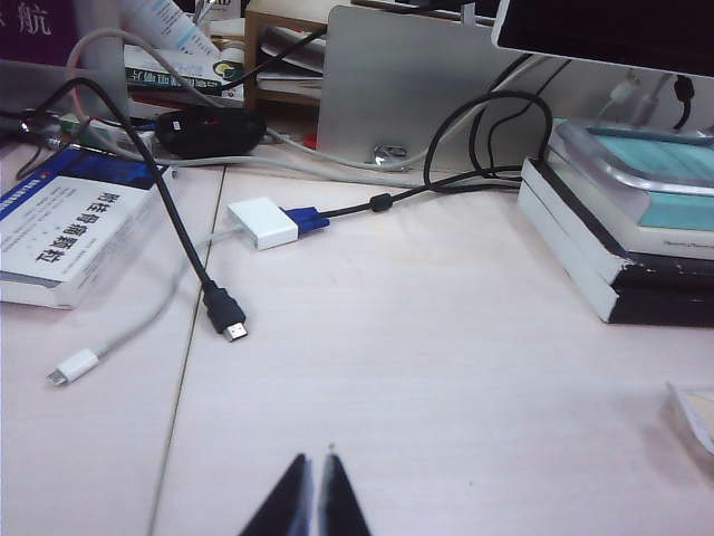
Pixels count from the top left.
If something is placed just right of the white adapter at (x=263, y=222) in the picture, is it on the side of the white adapter at (x=263, y=222) that faces the packet at (x=697, y=411)? Yes.
Rotate the picture 270 degrees clockwise. Does the white adapter at (x=263, y=222) end up below or above the packet at (x=697, y=411)? Below.
If the photo is cropped starting at the lower edge, would the white adapter at (x=263, y=222) be removed before the packet at (x=697, y=411)? No.
